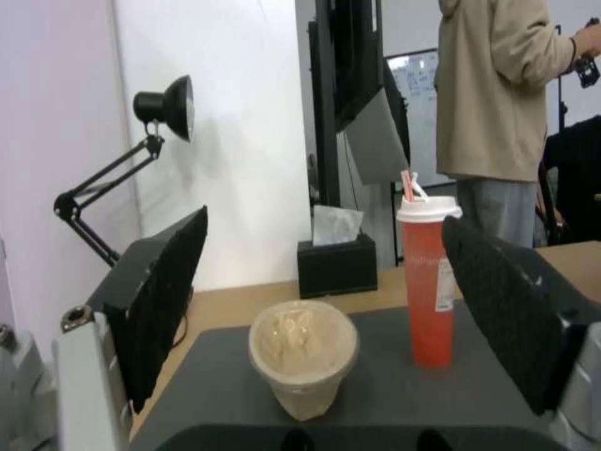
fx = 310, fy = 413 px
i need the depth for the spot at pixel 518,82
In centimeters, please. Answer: 111.7cm.
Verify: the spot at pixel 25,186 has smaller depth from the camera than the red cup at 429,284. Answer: No.
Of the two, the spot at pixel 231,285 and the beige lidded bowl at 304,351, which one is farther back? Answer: The spot at pixel 231,285.
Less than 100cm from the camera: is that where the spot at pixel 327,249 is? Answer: Yes.
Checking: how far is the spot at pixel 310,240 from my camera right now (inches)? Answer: 34.6in.
